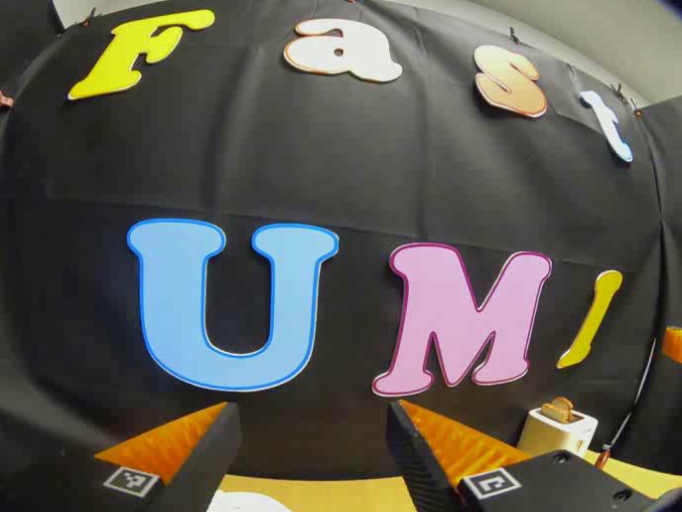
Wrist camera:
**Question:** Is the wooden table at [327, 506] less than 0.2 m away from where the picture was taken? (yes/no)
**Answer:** no

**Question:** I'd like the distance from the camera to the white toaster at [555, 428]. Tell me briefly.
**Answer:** Roughly 0.502 m.

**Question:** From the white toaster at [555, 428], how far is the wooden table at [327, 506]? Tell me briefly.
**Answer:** 0.543 m or so.

